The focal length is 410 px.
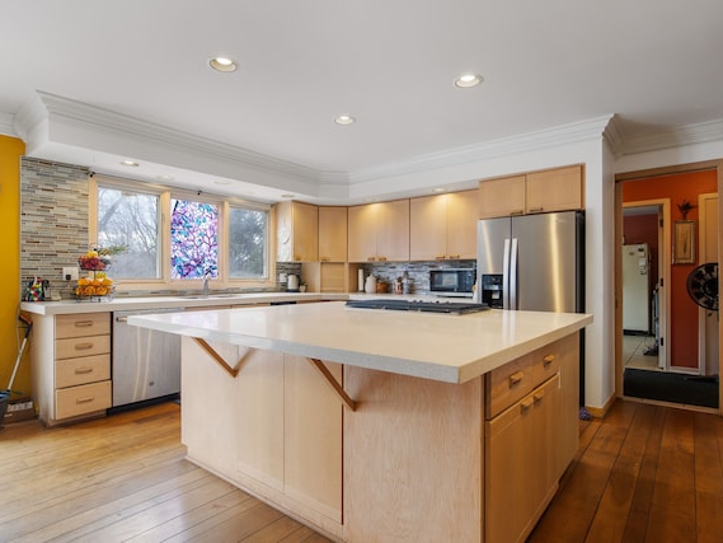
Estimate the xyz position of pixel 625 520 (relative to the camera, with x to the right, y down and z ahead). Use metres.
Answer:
(1.21, 1.14, 1.90)

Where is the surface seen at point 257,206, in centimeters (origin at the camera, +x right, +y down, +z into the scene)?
(-133, -82, 513)

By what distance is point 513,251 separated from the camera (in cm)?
366

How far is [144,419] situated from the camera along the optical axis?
318 cm

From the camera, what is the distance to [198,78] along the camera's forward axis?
2.53 metres

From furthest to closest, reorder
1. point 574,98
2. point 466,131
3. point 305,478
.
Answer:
point 466,131
point 574,98
point 305,478

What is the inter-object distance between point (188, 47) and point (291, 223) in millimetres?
2957

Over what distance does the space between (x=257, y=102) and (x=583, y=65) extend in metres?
2.11

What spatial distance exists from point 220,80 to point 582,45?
2122 mm

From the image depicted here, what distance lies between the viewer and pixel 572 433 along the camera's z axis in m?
2.30

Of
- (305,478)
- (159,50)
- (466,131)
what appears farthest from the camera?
(466,131)

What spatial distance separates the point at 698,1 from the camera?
1.90 m

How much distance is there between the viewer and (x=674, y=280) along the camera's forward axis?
4.95 metres

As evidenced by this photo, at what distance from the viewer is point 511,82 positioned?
2641 mm

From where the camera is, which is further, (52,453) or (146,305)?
(146,305)

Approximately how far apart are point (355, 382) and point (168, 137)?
2934 mm

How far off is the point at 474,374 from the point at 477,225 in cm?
346

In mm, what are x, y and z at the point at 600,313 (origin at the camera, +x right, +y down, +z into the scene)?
(1929, 338, 3348)

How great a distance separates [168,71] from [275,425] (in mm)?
2154

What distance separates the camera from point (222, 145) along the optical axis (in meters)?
3.79

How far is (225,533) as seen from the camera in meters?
1.74

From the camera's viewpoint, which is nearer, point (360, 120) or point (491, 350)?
point (491, 350)
